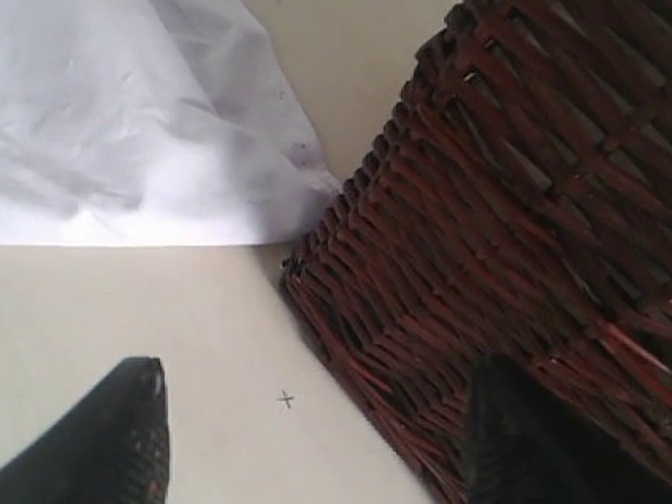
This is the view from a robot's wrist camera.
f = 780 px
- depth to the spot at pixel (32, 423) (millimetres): 378
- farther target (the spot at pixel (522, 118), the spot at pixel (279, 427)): spot at pixel (279, 427)
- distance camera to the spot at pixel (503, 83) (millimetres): 252
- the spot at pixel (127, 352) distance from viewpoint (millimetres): 407
